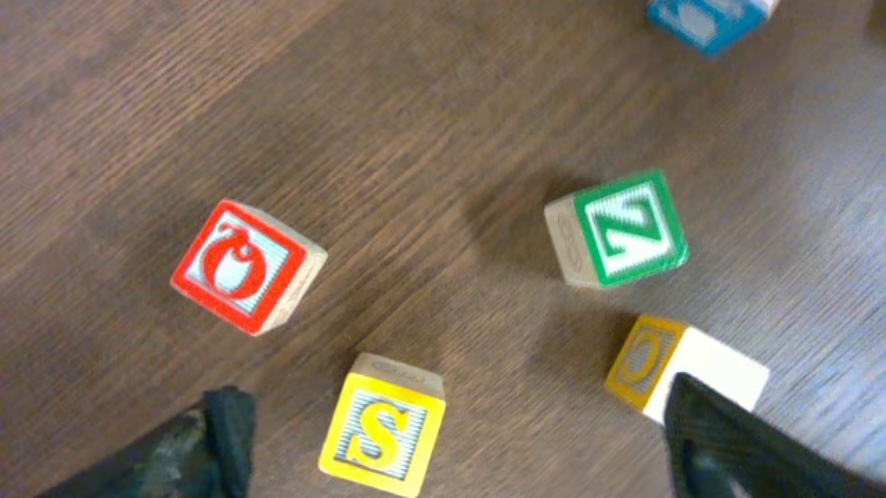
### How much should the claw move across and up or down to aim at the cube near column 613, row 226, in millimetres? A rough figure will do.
53mm to the right, 19mm up

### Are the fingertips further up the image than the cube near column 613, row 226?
no

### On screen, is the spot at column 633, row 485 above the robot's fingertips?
no

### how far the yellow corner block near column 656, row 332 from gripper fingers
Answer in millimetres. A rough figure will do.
about 92mm

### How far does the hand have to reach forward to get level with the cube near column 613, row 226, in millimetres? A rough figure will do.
about 55mm

